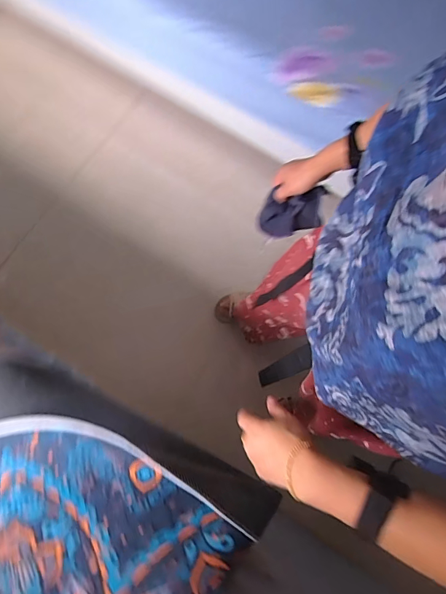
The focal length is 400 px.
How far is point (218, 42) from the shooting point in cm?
103.3

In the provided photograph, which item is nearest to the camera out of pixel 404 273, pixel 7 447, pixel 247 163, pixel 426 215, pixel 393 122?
pixel 426 215

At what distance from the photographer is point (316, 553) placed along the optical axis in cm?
68.4

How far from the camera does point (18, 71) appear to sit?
162.0 centimetres

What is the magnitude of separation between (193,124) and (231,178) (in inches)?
9.45

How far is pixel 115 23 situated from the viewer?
3.612 feet

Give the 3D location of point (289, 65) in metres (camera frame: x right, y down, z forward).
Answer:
(0.163, -0.572, 1.008)

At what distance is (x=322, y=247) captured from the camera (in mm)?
426

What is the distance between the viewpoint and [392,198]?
28.1 cm

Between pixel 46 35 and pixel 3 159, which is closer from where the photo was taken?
pixel 46 35

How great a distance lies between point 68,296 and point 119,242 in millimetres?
271

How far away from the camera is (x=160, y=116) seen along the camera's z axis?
1.456m

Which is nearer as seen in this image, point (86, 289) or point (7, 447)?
point (7, 447)

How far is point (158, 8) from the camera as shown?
1.035m

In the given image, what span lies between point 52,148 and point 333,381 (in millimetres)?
1942

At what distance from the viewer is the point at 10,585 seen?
0.506 metres

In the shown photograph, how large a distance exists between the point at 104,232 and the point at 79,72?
570 millimetres

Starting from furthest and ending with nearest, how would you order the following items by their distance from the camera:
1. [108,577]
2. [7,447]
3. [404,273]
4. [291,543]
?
[291,543], [7,447], [108,577], [404,273]

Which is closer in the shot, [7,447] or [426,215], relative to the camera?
[426,215]

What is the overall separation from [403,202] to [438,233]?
1.96 inches

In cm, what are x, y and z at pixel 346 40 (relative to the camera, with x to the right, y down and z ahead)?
(30.5, -63.5, 101.4)

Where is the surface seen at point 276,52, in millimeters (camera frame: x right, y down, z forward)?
(131, -606, 1013)

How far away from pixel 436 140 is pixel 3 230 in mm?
2119
